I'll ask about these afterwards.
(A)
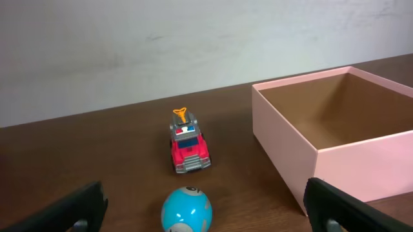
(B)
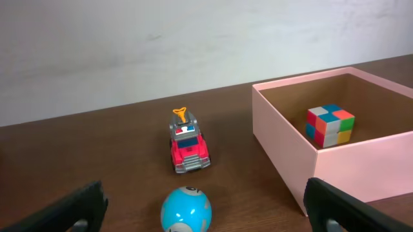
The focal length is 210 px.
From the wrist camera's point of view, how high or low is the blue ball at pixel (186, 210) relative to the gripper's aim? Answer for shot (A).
Jog 4.7 inches down.
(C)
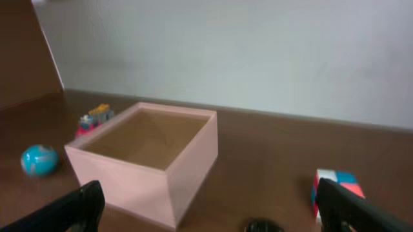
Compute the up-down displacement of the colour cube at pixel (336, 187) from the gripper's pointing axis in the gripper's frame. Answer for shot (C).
0.5 inches up.
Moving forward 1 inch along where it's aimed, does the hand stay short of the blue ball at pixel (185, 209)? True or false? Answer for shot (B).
true
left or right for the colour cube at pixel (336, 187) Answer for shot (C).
From what I can see, right.
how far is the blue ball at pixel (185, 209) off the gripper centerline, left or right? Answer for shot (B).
Best guess: 0.9 inches to the left.
